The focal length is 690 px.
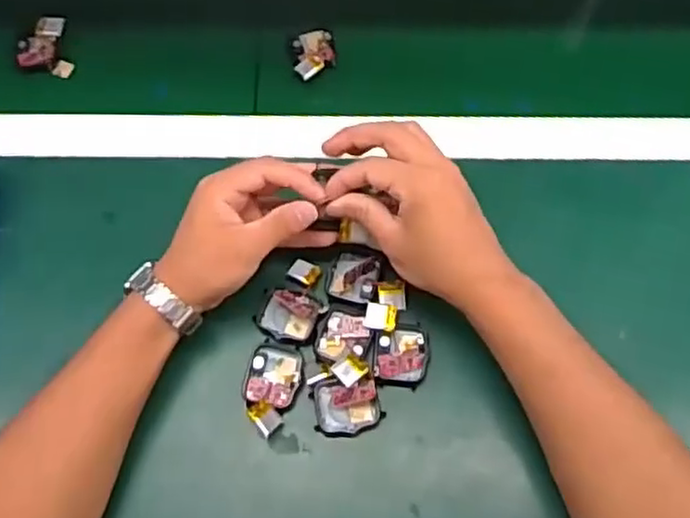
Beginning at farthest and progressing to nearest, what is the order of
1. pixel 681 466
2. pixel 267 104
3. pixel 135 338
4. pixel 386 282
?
pixel 267 104 → pixel 386 282 → pixel 135 338 → pixel 681 466

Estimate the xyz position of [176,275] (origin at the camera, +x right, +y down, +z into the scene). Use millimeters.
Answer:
(-111, 11, 453)

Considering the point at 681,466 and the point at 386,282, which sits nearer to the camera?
the point at 681,466

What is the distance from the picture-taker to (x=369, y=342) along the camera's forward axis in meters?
0.49

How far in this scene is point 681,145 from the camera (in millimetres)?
557

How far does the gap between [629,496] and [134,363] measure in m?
0.31

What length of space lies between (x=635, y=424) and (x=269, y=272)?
0.871 feet

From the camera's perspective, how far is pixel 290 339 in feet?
1.61

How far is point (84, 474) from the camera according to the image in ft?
1.41

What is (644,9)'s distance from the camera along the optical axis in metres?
0.87

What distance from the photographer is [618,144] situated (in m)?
0.56

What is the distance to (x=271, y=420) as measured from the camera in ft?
1.51

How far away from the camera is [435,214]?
1.388 ft

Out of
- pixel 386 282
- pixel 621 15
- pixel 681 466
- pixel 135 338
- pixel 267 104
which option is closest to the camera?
pixel 681 466

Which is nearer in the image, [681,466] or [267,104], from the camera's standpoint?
[681,466]

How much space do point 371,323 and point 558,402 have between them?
0.461 feet

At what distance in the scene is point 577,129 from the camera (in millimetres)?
585

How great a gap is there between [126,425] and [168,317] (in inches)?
2.94

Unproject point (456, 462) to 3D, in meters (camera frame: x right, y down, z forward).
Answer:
(0.074, 0.136, 0.457)

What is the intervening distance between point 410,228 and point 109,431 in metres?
0.23

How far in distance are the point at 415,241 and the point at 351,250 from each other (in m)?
0.10

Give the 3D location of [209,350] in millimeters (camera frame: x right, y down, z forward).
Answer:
(-95, 64, 480)

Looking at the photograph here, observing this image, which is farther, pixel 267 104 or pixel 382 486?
pixel 267 104
